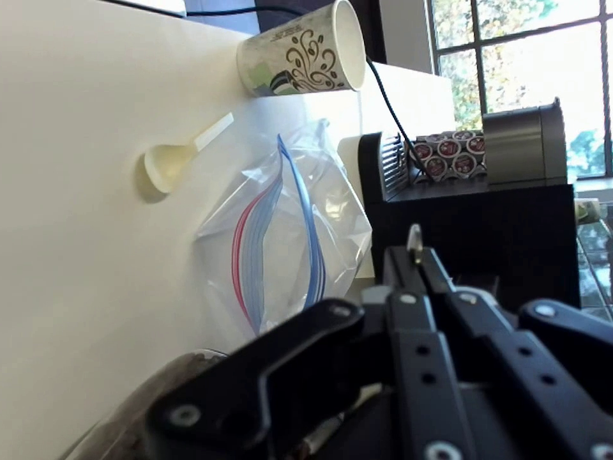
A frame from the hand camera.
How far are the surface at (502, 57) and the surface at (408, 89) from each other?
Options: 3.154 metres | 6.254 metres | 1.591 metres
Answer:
3.154 metres
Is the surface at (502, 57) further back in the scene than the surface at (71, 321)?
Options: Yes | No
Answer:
Yes
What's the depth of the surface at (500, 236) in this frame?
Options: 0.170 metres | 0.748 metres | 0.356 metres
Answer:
0.748 metres
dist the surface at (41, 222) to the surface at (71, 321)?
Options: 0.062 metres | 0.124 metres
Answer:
0.062 metres
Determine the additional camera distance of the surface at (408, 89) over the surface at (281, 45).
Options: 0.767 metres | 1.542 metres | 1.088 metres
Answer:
0.767 metres
